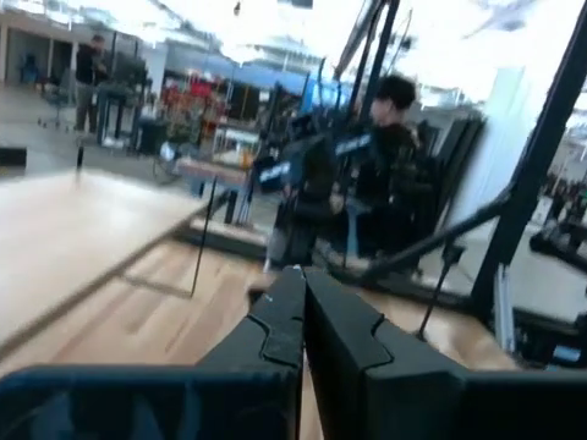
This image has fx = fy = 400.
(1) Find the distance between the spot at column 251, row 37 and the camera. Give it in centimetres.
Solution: Depth: 430.5cm.
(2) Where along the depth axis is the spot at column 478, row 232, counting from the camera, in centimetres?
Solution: Depth: 75.8cm.
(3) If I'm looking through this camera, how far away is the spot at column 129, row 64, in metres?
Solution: It's 4.487m away.
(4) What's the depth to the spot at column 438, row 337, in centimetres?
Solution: The camera is 66.4cm from the spot at column 438, row 337.
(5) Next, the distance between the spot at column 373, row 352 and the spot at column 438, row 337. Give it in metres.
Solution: Looks like 0.664m.
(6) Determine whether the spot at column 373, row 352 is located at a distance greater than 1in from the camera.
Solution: yes
